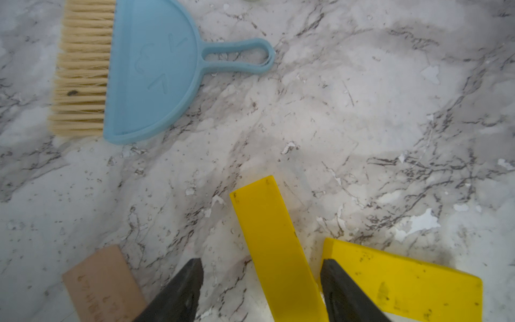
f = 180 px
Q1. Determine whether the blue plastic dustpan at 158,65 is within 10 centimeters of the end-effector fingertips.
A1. no

